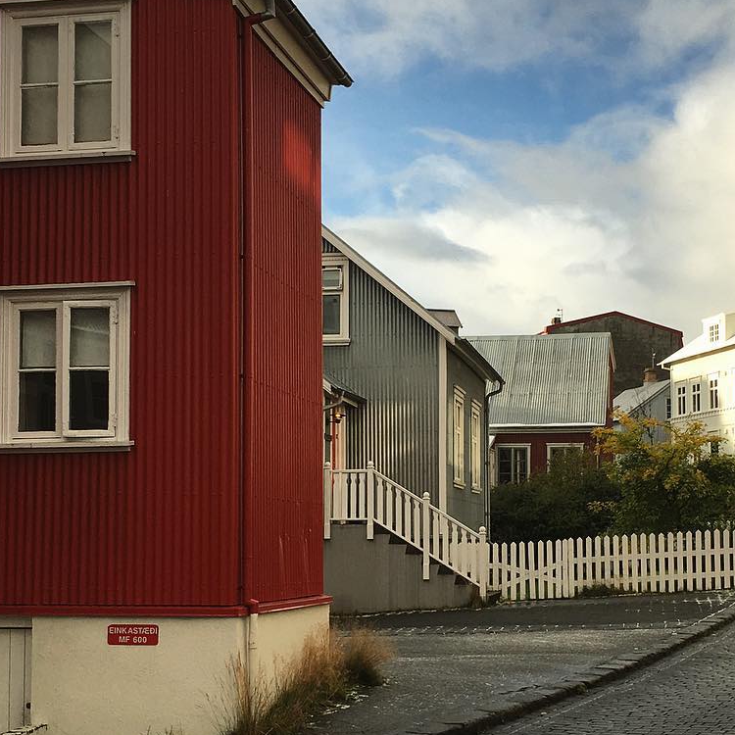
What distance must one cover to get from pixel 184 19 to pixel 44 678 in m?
5.94

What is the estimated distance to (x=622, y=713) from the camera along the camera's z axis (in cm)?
1281

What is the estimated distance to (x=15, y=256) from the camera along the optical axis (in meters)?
13.0

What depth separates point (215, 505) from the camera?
12.4m

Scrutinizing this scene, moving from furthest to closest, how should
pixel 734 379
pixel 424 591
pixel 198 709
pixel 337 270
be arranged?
pixel 734 379
pixel 337 270
pixel 424 591
pixel 198 709

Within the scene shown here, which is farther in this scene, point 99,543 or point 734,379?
point 734,379

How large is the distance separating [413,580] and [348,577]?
128 cm

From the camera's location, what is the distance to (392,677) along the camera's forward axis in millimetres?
15398

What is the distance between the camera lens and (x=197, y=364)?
1255 cm

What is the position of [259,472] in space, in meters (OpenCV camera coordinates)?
(-0.99, 0.97, 13.15)

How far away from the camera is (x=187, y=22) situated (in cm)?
1288

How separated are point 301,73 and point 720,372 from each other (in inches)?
2272

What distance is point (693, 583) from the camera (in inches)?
1079

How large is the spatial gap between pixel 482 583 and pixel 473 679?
11.1 metres

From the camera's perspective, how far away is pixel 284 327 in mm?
14197

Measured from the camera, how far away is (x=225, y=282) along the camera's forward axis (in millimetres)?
12587

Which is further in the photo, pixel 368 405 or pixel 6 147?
pixel 368 405

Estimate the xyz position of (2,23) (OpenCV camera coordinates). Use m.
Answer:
(-3.33, -3.15, 13.15)

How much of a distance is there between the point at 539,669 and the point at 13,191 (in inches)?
299

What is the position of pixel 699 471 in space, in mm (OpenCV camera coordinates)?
(6778, 2133, 29147)

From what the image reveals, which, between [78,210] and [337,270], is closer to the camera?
[78,210]

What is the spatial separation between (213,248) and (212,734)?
4.16m

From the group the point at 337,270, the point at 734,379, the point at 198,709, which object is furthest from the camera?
the point at 734,379
